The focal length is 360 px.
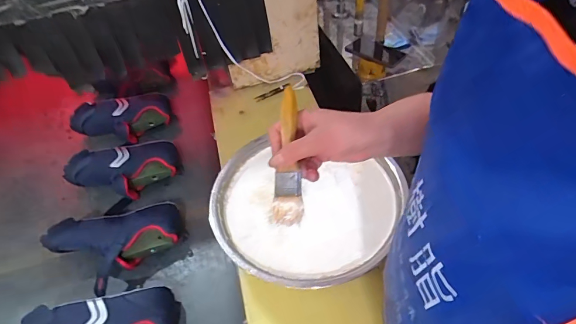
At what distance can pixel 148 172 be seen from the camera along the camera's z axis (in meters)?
0.847

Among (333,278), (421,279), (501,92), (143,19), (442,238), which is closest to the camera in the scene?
(501,92)

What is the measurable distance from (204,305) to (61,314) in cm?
23.1

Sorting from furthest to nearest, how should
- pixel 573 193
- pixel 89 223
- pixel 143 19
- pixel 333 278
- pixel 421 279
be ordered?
pixel 143 19, pixel 89 223, pixel 333 278, pixel 421 279, pixel 573 193

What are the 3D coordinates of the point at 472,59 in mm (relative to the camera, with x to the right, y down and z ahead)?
(100, -55, 197)

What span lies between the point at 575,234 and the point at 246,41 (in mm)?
903

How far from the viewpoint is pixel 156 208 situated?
0.752m

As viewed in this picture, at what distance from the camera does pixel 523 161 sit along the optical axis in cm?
18.0

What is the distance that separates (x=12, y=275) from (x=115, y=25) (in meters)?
0.575

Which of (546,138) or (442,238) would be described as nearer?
(546,138)

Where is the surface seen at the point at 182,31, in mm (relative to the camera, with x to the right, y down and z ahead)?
(-247, -305, 852)

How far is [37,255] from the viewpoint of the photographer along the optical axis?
0.783 meters

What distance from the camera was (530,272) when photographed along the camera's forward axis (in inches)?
7.00

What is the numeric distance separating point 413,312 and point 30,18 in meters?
0.923

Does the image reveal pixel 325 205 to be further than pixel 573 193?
Yes

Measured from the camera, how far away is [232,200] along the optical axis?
677mm

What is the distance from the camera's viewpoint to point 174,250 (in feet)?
2.441

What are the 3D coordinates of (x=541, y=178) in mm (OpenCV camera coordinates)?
(120, 8, 172)

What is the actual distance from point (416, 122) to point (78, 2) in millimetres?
768

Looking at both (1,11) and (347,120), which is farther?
(1,11)

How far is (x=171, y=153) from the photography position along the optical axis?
35.70 inches

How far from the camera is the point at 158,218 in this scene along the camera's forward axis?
2.411ft

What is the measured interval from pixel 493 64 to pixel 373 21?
1.216 m
